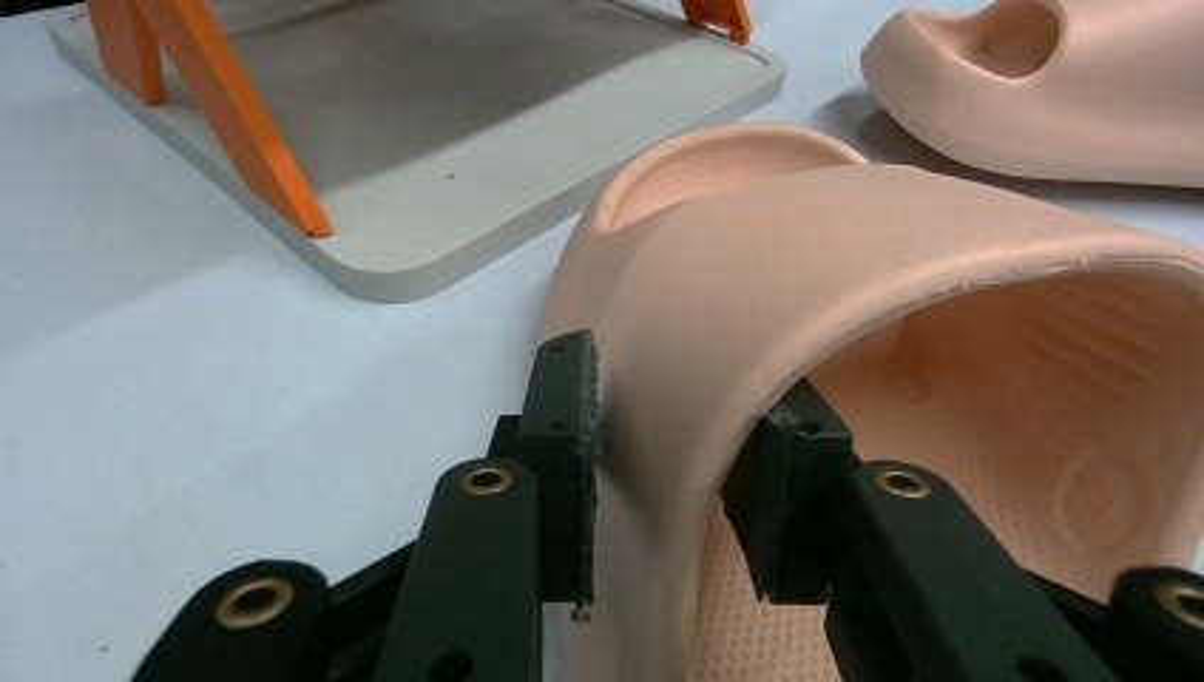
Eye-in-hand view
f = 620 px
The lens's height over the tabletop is 0.12 m.
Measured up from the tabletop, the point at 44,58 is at 0.00 m.
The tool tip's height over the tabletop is 0.04 m.
